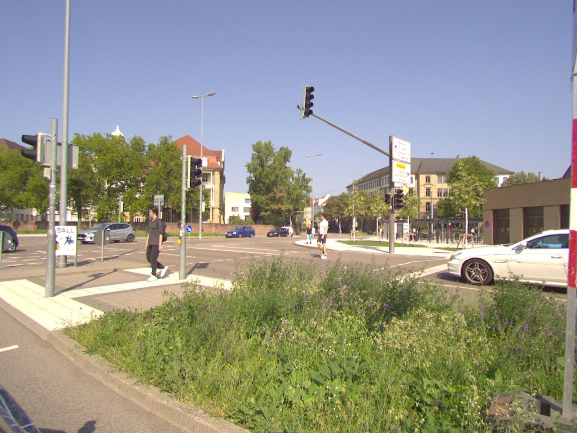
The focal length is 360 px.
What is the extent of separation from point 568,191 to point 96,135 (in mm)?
75118

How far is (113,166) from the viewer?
70287 mm

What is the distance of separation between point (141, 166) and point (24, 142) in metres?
65.0

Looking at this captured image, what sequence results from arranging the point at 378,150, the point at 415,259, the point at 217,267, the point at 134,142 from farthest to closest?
the point at 134,142, the point at 378,150, the point at 415,259, the point at 217,267

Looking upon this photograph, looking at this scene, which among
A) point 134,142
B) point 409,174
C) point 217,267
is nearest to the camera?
point 217,267

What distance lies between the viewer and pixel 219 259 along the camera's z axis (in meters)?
14.8

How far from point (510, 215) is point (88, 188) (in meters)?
53.0

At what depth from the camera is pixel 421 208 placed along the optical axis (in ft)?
97.8

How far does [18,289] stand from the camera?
7.94 meters

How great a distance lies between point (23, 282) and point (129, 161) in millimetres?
63842

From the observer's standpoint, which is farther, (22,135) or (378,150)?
(378,150)

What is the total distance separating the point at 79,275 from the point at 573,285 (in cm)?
1229

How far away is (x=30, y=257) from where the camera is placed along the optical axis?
16.3 m

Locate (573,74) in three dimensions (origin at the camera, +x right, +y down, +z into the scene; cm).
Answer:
(189, -92, 242)

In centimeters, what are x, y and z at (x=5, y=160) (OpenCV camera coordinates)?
(-5136, -991, 6463)

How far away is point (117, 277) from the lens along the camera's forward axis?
9.84 meters

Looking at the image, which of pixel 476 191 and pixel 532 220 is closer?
pixel 476 191

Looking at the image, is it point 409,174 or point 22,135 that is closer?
point 22,135

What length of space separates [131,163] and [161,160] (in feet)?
20.2

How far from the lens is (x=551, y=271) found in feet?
25.8

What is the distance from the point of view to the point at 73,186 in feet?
164

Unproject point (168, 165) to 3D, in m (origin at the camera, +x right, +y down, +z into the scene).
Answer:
(-22.53, -9.37, 67.35)

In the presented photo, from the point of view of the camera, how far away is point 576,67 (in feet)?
6.77
